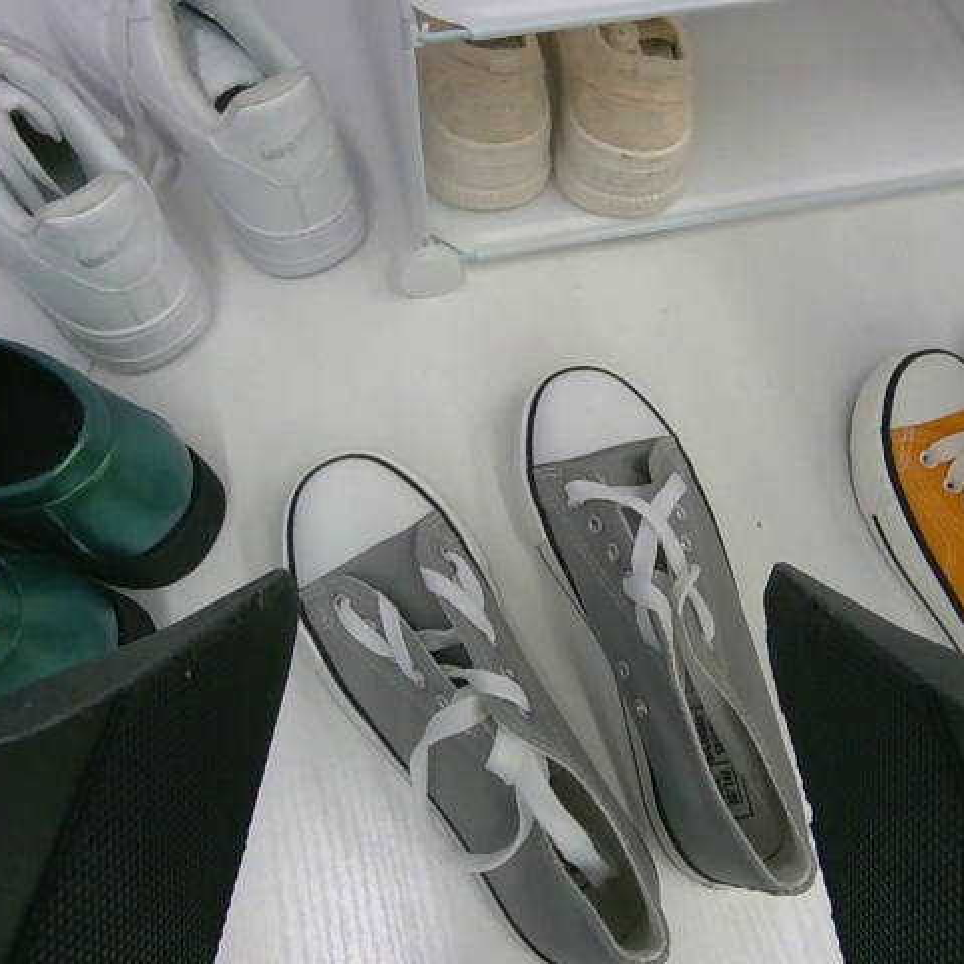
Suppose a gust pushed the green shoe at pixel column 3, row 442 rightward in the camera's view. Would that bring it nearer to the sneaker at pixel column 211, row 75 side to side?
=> Yes.
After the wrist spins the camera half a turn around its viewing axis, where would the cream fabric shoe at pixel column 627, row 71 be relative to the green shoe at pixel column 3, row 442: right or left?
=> Left.
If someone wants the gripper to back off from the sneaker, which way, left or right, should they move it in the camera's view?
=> Right.
